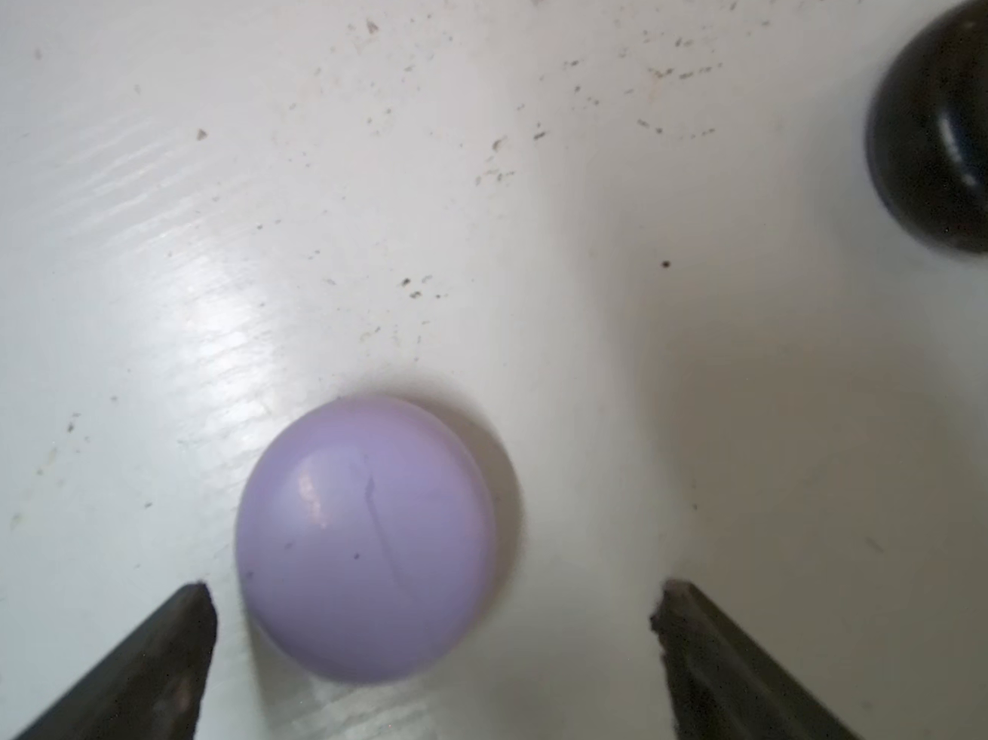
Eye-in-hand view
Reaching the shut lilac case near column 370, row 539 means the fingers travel 1.0cm left, 1.6cm up and 0.2cm forward.
